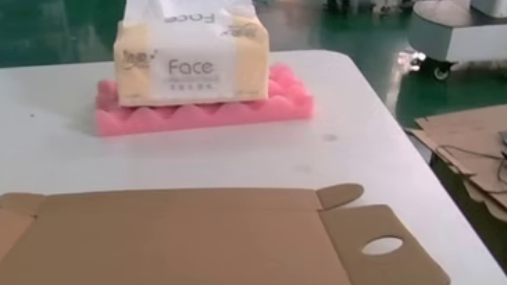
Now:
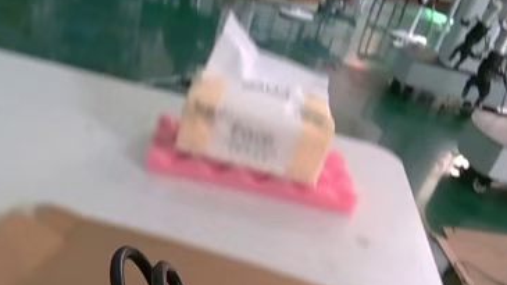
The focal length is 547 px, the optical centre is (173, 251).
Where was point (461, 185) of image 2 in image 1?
[423, 78]
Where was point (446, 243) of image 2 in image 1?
[423, 134]
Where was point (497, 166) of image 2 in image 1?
[452, 47]
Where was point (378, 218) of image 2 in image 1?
[339, 113]
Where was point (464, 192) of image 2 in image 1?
[428, 84]
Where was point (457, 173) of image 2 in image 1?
[416, 67]
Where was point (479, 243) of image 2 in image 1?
[455, 124]
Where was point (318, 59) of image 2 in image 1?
hidden
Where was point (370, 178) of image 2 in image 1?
[321, 80]
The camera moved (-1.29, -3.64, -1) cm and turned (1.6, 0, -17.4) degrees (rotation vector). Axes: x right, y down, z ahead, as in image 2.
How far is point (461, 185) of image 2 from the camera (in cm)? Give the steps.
In image 1: (423, 78)
Lens distortion: small
With the camera's turn undone = (423, 78) rotated by (-1.6, 0, 17.4) degrees = (459, 176)
Shift in y = 176 − 185 = -9 px, too small to triangulate
Depth by eye ≈ 226.7 cm
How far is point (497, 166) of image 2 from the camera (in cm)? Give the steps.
In image 1: (452, 47)
Lens distortion: small
With the camera's turn undone = (452, 47) rotated by (-1.6, 0, 17.4) degrees = (495, 156)
Shift in y = 156 − 166 = -10 px
Pixels from centre = 156 − 251 = -95 px
Depth = (focal length × move down − pixels from centre × move ahead) / shift = (547 × (-3.64) − (-95) × (-1)) / (-10) = (-1991.08 − 95) / (-10) = -2086.08 / (-10) = 208.6 cm
